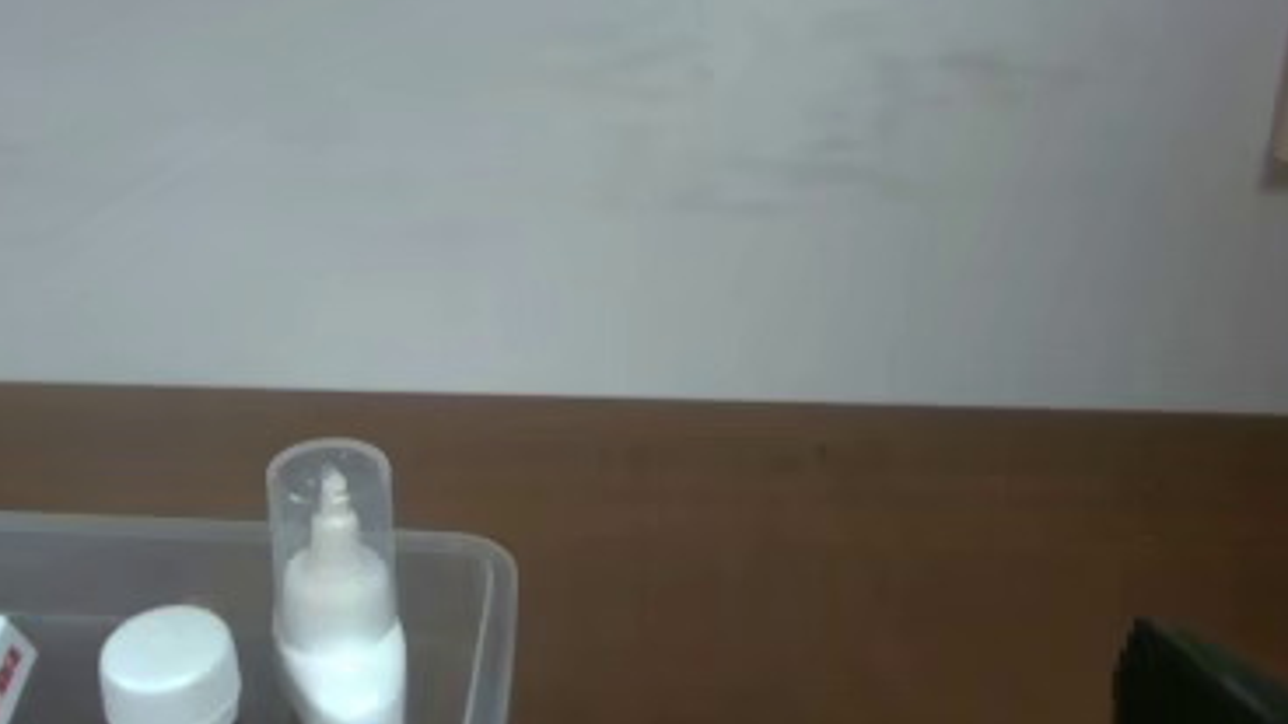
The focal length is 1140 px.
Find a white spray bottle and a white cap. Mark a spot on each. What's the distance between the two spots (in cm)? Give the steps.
White spray bottle: at (337, 627), depth ≈ 27.5 cm
White cap: at (166, 655), depth ≈ 25.7 cm
Offset across the image ≈ 3.7 cm
Depth offset = 27.5 - 25.7 = 1.8 cm
Straight-line distance = √(offset across the image² + depth offset²) = √(3.7² + 1.8²) = 4.1 cm
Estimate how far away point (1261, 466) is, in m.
0.56
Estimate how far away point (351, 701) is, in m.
0.27
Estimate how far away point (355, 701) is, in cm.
27.2
